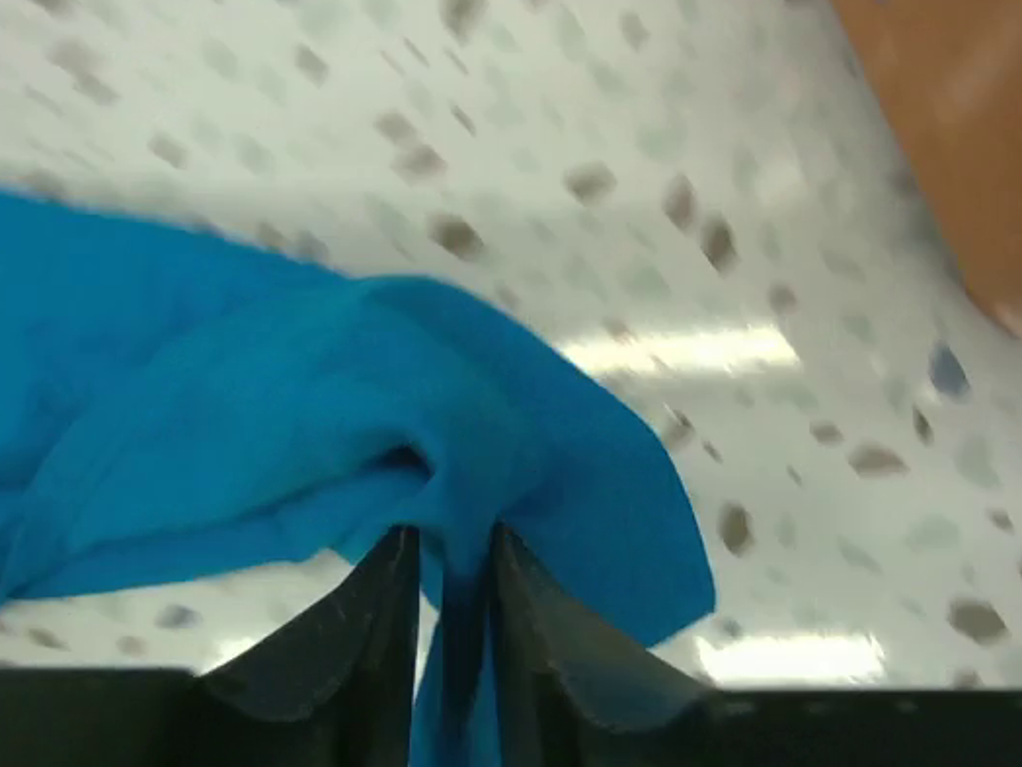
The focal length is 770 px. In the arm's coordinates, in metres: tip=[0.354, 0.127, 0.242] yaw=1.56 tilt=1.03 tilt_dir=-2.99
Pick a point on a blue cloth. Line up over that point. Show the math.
Blue cloth: pixel (80, 403)
Spot straight below the gripper: (578, 550)
Error right in the picture ~ -0.231 m
Error up in the picture ~ 0.072 m
Picture right, in the arm's axes = (cos(yaw), sin(yaw)) = (cos(1.56), sin(1.56)) = (0.011, 1.000)
Picture up, in the arm's axes = (-sin(yaw), cos(yaw)) = (-1.000, 0.011)
Move = error right * picture right + error up * picture up = -0.231 * (0.011, 1.000) + 0.072 * (-1.000, 0.011) = (-0.075, -0.230) m
Target = tip + move = (0.354, 0.127) + (-0.075, -0.230) = (0.279, -0.103) m
Length of the move = sqrt((-0.075)**2 + (-0.230)**2) = 0.242 m
Lined up before moving (within 0.02 m)? 0.242 >= 0.02, so no
